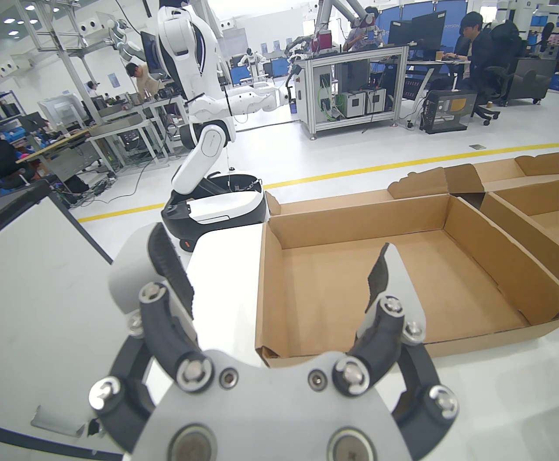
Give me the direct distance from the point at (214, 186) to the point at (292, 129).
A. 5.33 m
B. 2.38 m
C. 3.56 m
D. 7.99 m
B
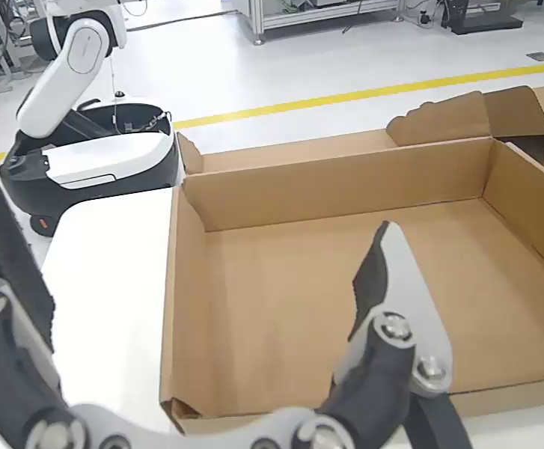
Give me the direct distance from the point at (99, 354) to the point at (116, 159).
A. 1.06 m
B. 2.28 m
A
